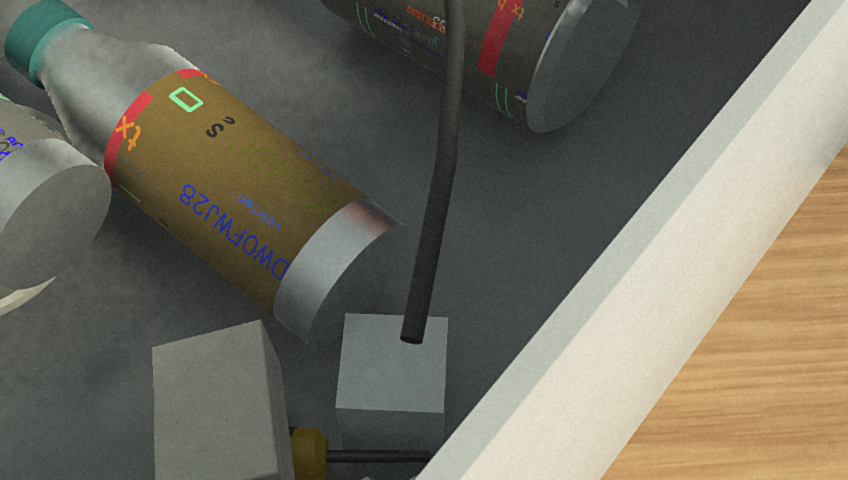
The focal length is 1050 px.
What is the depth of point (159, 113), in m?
0.339
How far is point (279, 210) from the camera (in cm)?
32.5
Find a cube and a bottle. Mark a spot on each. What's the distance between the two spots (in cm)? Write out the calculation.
Cube: pixel (391, 385), depth ≈ 31.8 cm
Bottle: pixel (213, 172), depth ≈ 33.1 cm
Difference in the image plane ≈ 8.6 cm
Depth difference = 33.1 - 31.8 = 1.3 cm
Straight-line distance = √(difference in the image plane² + depth difference²) = √(8.6² + 1.3²) = 8.7 cm
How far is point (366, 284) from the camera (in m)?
0.346
